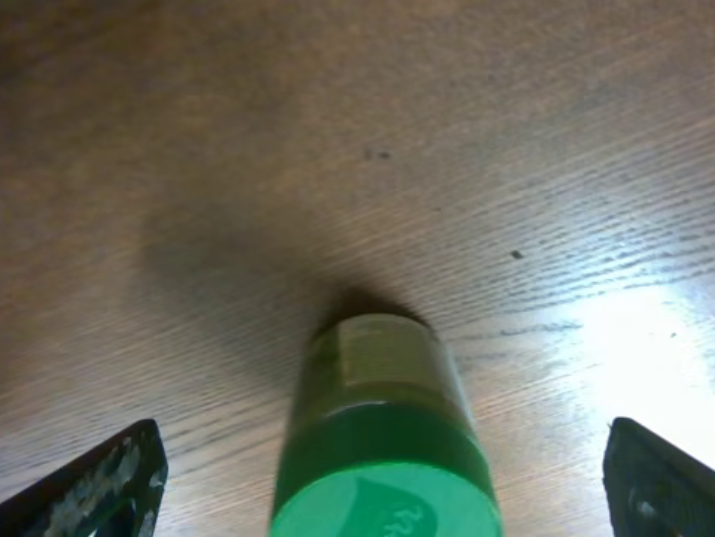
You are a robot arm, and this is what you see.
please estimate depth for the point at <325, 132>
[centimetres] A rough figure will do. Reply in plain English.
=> Its depth is about 17 cm.
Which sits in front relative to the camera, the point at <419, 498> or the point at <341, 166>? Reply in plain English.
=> The point at <419, 498> is closest.
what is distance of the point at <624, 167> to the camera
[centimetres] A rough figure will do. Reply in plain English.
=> The depth is 17 cm.
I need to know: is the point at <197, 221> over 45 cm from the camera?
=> no
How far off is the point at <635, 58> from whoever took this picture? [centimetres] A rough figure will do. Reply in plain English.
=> About 16 cm.
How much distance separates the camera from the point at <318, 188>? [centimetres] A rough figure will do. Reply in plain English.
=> The point at <318, 188> sits about 18 cm away.
